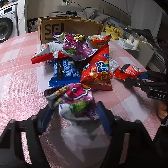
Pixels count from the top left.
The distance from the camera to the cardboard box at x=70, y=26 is 19.1 cm.
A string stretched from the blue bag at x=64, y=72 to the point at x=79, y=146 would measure 13.6 cm.
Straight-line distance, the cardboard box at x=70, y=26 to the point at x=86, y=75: 16.6 cm.
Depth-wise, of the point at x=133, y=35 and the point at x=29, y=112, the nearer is the point at x=29, y=112.
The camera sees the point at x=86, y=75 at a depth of 14.5 cm.
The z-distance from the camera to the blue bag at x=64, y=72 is 14.8 cm.
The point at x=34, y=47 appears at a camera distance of 24.5 cm.
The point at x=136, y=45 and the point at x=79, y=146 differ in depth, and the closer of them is the point at x=79, y=146.
